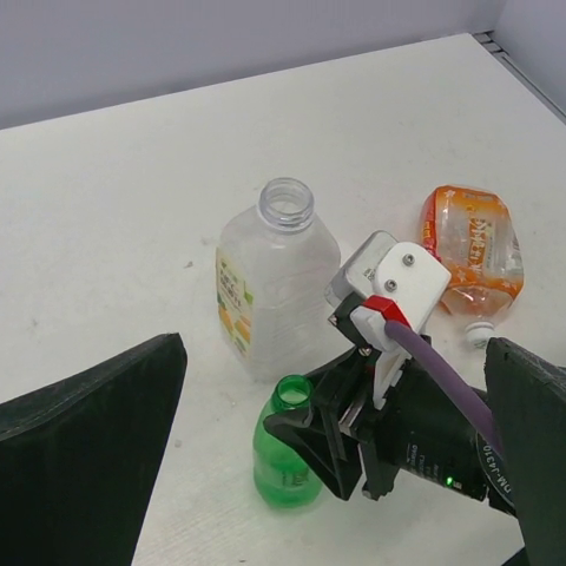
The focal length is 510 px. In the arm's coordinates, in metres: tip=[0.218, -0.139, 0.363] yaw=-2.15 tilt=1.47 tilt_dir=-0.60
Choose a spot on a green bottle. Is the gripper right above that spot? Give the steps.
Green bottle: pixel (289, 486)
Where the gripper would land: (265, 530)
Error right in the image ≈ 0.012 m
Error up in the image ≈ 0.022 m
Image right, in the arm's axes = (cos(yaw), sin(yaw)) = (cos(-2.15), sin(-2.15)) = (-0.547, -0.837)
Image up, in the arm's axes = (-sin(yaw), cos(yaw)) = (0.837, -0.547)
Move = error right · image right + error up · image up = 0.012 · (-0.547, -0.837) + 0.022 · (0.837, -0.547) = (0.012, -0.022) m
New position = tip + move = (0.218, -0.139) + (0.012, -0.022) = (0.230, -0.161) m
Distance to move = √(0.012² + (-0.022)²) = 0.025 m
Lined up (within 0.02 m)? 0.025 ≥ 0.02, so no
